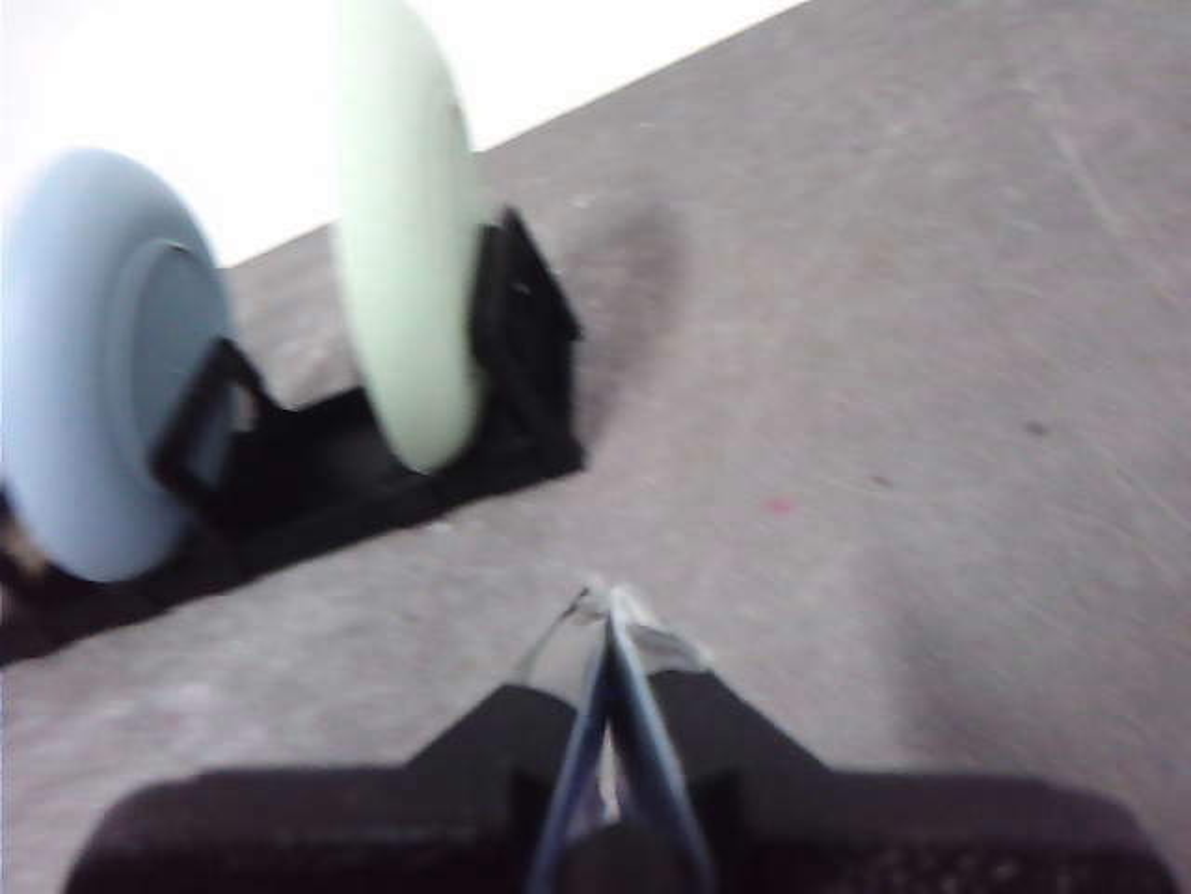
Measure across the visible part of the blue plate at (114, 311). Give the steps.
Real size ≈ 18.5 cm
Edges: (115, 155), (115, 580)
Size in pixels = 580 − 155 = 425 px
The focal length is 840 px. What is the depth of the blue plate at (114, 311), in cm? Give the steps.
Depth = focal length × real size ÷ size in pixels = 840 × 18.5 ÷ 425 = 36.6 cm
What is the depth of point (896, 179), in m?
0.430
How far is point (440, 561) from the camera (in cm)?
36.6
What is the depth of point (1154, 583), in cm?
23.3
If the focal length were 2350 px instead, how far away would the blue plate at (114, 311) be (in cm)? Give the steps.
Depth = focal length × real size ÷ size in pixels = 2350 × 18.5 ÷ 425 = 102.3 cm
